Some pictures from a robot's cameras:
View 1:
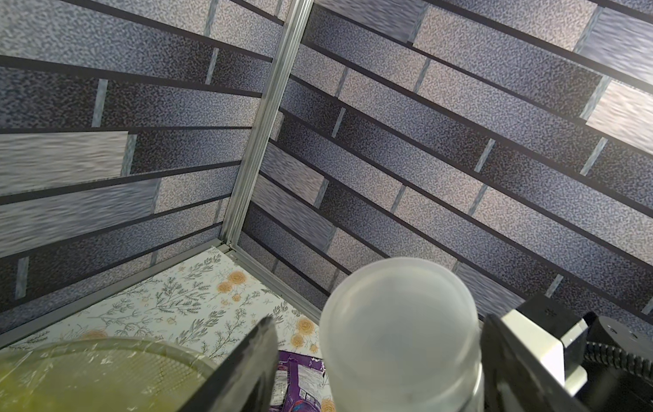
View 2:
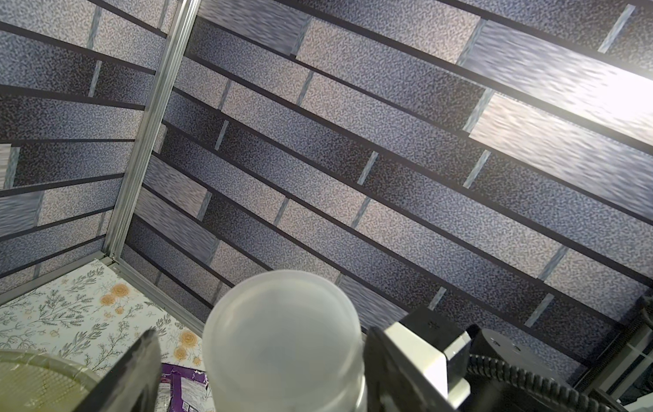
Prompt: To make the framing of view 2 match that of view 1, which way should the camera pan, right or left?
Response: left

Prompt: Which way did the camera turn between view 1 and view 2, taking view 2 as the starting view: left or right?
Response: left

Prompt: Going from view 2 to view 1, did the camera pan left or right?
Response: left

